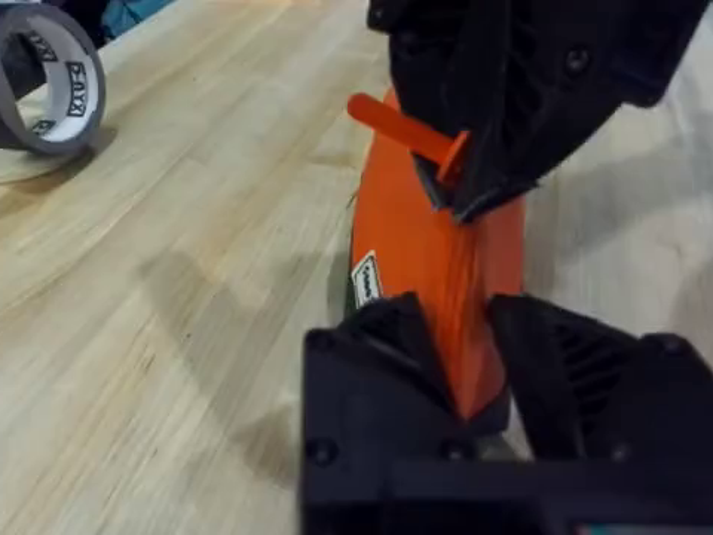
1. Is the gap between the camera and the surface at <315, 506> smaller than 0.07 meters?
no
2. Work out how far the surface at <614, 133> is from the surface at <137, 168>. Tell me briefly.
The real-world distance between the surface at <614, 133> and the surface at <137, 168> is approximately 0.378 meters.
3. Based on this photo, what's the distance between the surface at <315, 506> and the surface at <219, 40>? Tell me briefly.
The real-world distance between the surface at <315, 506> and the surface at <219, 40> is approximately 0.549 meters.
